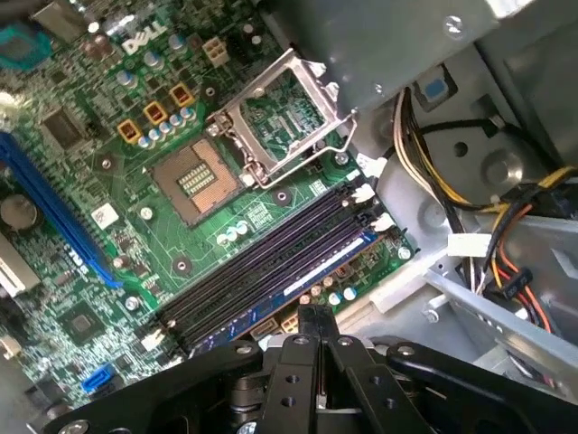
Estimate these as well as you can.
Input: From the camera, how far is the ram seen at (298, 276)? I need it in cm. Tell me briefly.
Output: 21.7 centimeters, roughly.
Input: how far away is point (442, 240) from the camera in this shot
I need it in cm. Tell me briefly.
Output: 23.9 centimeters, roughly.
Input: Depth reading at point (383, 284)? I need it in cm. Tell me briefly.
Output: Roughly 24.0 centimeters from the viewpoint.
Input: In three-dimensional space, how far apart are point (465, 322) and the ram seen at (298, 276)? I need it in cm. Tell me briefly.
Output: That's roughly 11.6 centimeters.
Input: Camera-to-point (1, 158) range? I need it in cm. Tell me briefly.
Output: About 20.1 centimeters.
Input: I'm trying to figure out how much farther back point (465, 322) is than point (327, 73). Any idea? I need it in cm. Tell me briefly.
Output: Point (465, 322) is 4.4 centimeters farther back.
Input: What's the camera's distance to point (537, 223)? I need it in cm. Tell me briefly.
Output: Roughly 17.8 centimeters.
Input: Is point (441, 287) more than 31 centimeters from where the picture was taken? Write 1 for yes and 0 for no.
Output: 0
